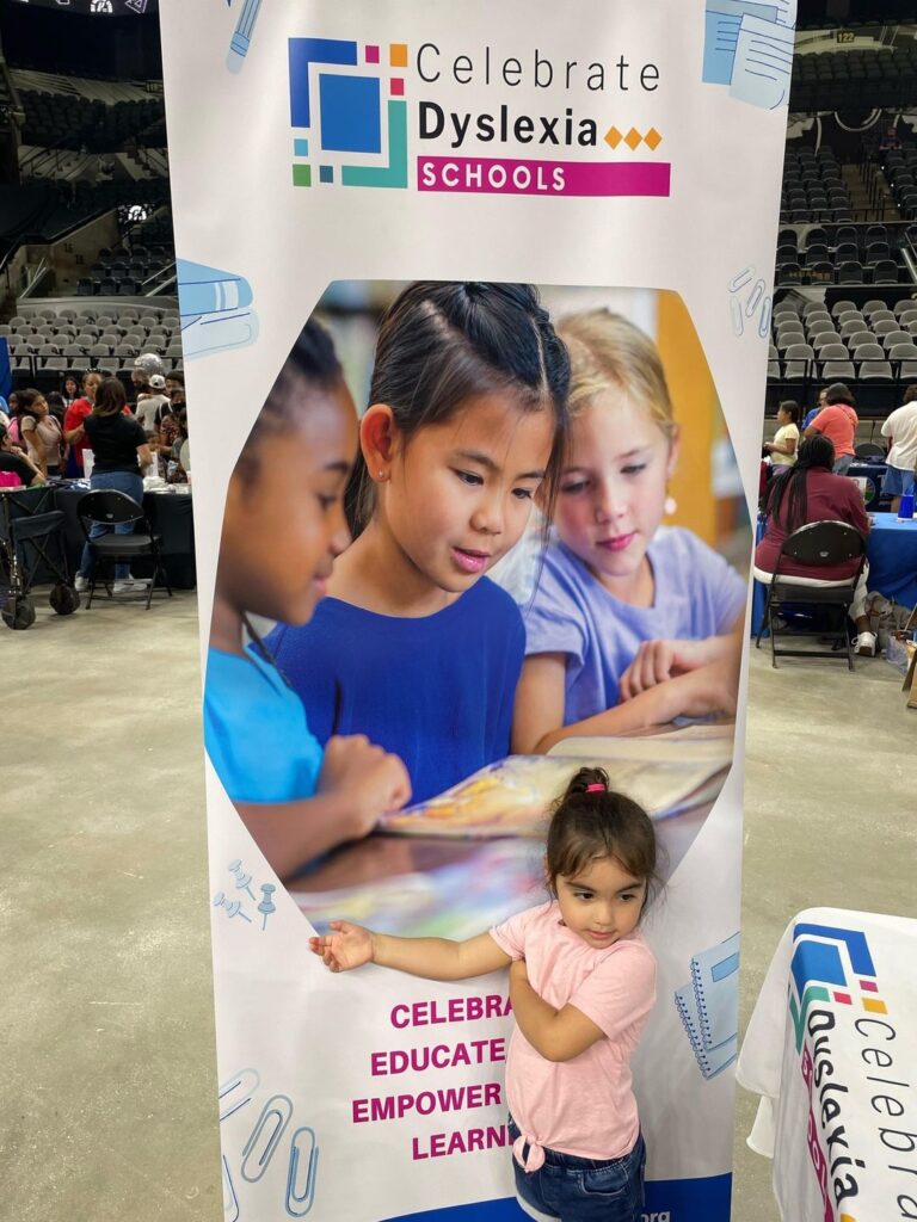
(1) Judging by the image, how wide do you think the printed photo of girls reading is?
A) 41 cm
B) 72 cm
C) 13 cm
D) 23 cm
Solution: B) 72 cm
(2) What size is the pink t-shirt located at (598,1072) along its longest edge?
A) 24 cm
B) 37 cm
C) 56 cm
D) 16 cm
Solution: B) 37 cm
(3) what depth is the celebrate dyslexia logo located at (450,141) at
A) 110 cm
B) 246 cm
C) 367 cm
D) 165 cm
Solution: D) 165 cm
(4) how long is the celebrate dyslexia logo located at (450,141) actually, not in the image
A) 77 cm
B) 49 cm
Solution: B) 49 cm
